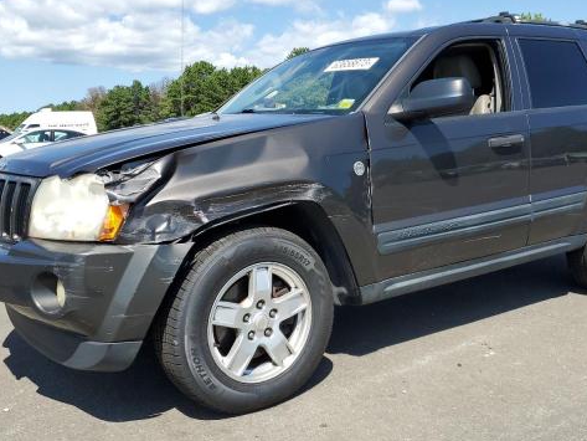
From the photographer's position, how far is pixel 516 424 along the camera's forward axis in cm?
289

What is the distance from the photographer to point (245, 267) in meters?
2.98

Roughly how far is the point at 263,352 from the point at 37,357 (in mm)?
1528

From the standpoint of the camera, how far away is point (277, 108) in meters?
3.97

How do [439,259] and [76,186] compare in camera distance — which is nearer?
[76,186]

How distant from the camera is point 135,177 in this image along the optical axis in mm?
2787

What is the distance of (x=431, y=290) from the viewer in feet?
16.9

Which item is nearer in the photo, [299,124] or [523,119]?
[299,124]

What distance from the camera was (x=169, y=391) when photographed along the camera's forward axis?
11.1ft

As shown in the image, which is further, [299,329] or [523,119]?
[523,119]

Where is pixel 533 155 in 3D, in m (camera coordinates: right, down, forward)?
(1.48, -0.40, 4.04)

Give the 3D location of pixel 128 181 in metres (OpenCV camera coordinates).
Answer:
(-0.69, -0.16, 2.78)

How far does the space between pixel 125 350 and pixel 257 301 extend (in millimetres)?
615

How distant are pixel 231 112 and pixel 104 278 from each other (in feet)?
5.98

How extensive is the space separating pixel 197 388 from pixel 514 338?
2.07 metres

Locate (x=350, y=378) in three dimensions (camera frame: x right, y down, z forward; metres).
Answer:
(0.30, 0.82, 3.45)

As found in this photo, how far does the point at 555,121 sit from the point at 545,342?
4.59 ft

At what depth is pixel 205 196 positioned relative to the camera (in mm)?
2856

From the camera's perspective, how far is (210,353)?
2941mm

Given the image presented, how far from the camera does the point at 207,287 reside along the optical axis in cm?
288

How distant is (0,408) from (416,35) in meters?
2.98
